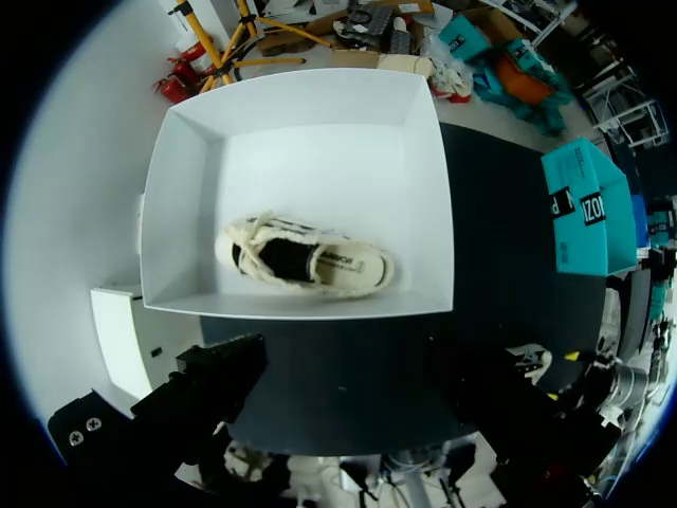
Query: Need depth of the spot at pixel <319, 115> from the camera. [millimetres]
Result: Approximately 309 millimeters
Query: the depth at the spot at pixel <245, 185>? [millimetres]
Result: Approximately 337 millimeters
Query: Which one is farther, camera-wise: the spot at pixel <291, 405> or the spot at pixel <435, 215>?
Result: The spot at pixel <291, 405>
